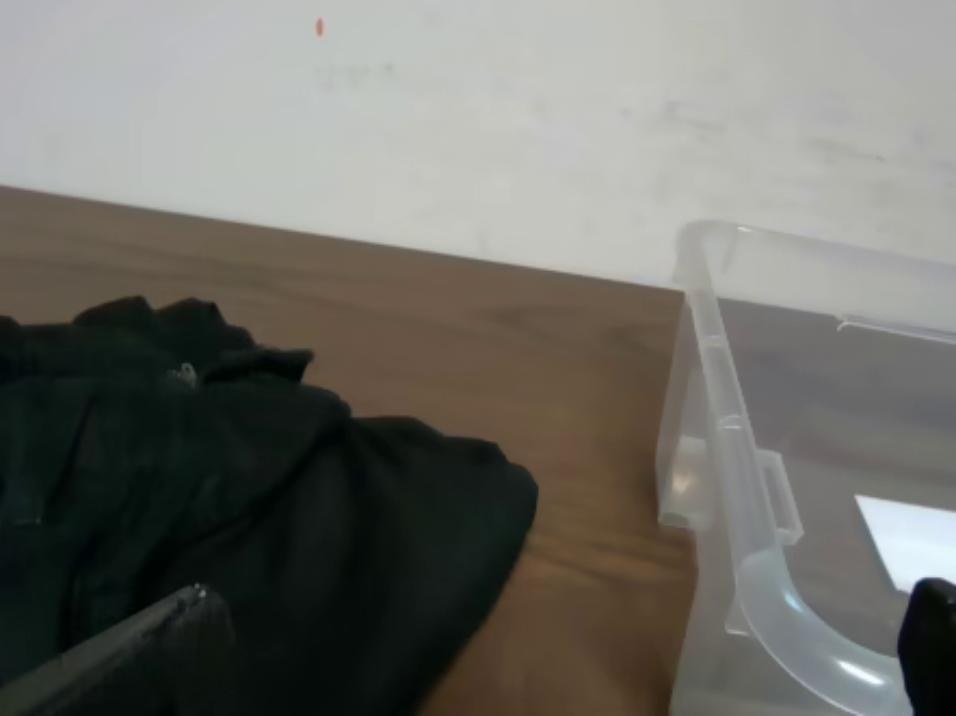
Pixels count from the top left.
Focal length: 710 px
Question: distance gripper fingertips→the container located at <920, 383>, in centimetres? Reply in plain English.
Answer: That's about 36.3 centimeters.

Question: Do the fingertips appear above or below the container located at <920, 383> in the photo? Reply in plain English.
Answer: In the photo, the fingertips are below the container located at <920, 383>.

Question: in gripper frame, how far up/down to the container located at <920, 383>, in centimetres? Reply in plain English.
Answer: The TCP, moving up or down in the gripper frame to center on the container located at <920, 383>, needs to go 10.7 centimeters down.

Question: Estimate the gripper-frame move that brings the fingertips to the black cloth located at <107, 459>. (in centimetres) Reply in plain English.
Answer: Shift 15.7 centimeters to the left, 6.4 centimeters down and 13.6 centimeters forward.

